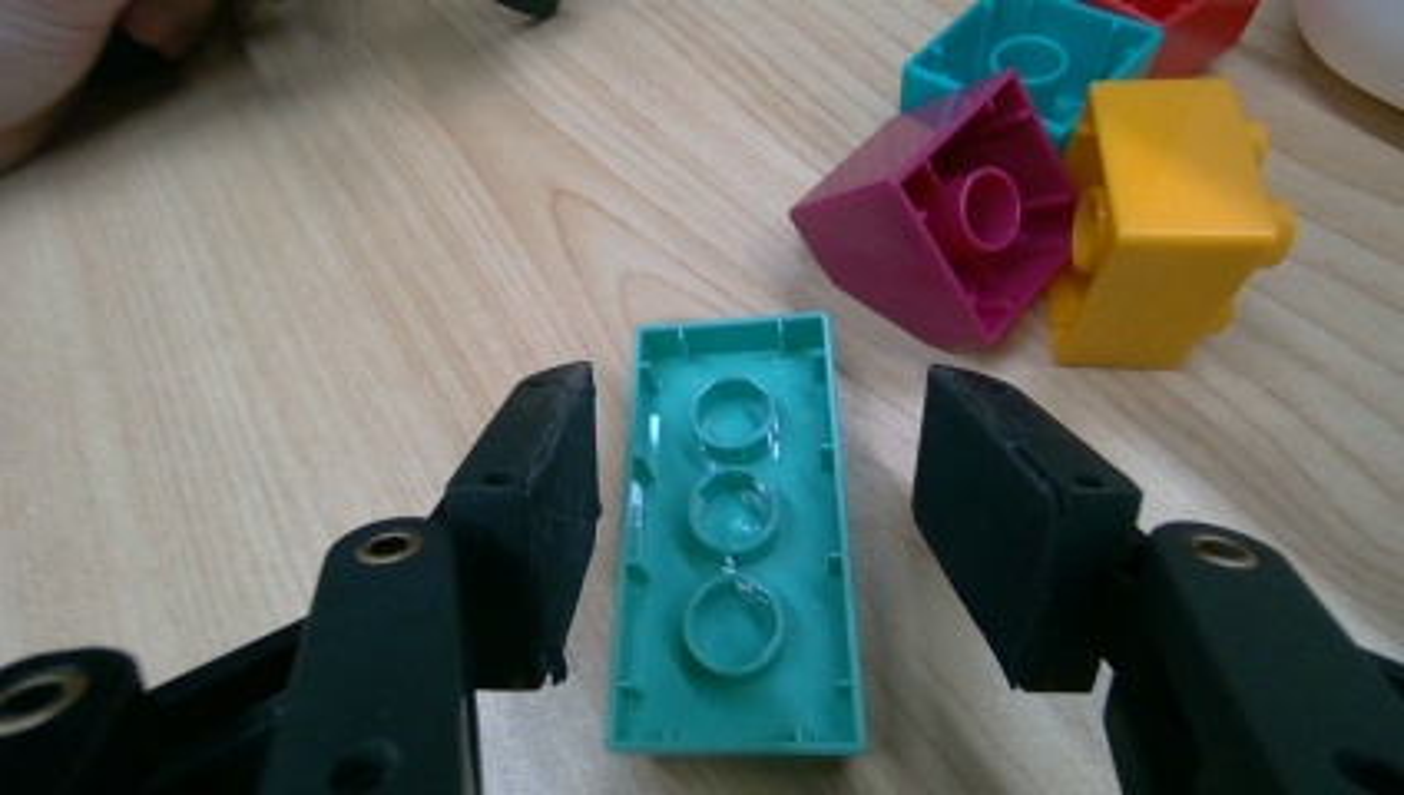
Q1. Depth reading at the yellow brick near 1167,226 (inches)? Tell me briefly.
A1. Looks like 3.6 inches.

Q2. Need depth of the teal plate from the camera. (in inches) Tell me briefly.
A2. Approximately 4.2 inches.

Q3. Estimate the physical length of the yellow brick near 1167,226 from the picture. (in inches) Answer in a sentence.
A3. I make the yellow brick near 1167,226 about 1.7 inches.

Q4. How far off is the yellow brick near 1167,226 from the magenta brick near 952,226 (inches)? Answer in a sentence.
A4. I get 1.2 inches.

